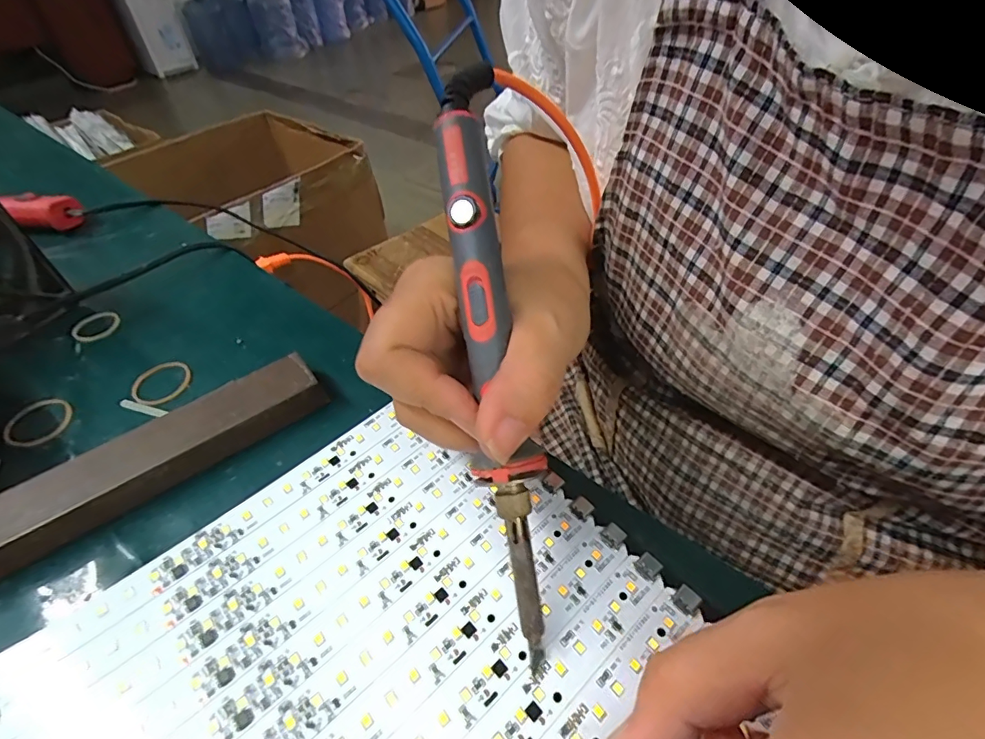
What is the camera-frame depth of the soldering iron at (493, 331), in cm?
17.7
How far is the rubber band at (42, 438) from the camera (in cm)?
27.6
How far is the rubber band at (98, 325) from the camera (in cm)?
32.9
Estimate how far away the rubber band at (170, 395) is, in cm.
29.3
